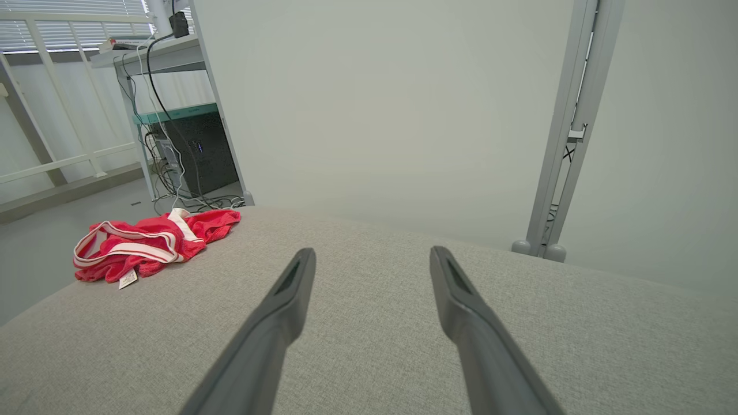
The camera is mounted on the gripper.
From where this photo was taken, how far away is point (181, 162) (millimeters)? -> Approx. 1680 millimeters
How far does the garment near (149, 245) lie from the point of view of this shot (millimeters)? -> Approx. 431 millimeters
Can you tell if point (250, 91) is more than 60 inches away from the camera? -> No
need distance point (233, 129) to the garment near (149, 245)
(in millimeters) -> Approx. 675 millimeters
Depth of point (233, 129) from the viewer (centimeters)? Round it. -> Approx. 98 centimeters
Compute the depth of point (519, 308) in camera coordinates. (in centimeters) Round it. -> Approx. 30 centimeters
